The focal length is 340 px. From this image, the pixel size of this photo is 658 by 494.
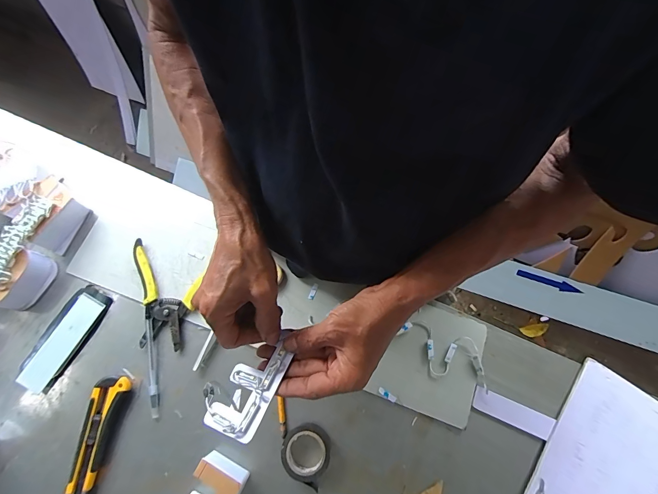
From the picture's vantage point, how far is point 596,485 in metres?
0.410

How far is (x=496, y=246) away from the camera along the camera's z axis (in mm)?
322

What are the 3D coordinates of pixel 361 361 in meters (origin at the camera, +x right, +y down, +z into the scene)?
(0.029, 0.104, 0.310)

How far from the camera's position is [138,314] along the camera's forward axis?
49.7 cm

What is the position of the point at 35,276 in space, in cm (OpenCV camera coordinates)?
(-43.2, 4.3, 50.4)

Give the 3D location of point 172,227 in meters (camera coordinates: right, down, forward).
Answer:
(-0.251, -0.032, 0.546)

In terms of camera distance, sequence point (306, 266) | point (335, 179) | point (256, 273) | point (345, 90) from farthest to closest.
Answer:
point (306, 266), point (256, 273), point (335, 179), point (345, 90)

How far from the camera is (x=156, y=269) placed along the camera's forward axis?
0.512 meters

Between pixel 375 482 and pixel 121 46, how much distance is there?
1.638m

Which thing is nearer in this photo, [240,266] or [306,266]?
[240,266]

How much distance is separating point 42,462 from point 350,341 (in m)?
0.446

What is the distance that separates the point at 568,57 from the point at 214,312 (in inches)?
12.05

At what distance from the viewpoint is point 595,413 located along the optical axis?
0.441 metres

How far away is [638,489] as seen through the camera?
0.412 meters

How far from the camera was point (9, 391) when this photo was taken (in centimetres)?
46.8

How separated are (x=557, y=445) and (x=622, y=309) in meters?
1.119

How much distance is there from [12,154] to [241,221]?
1.574ft

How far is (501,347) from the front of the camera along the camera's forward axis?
0.468m

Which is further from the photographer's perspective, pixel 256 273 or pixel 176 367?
pixel 176 367

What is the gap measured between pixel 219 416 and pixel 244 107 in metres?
0.290

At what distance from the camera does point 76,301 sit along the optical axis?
0.495 meters

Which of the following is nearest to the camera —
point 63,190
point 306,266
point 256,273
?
point 256,273

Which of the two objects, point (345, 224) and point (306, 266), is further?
point (306, 266)
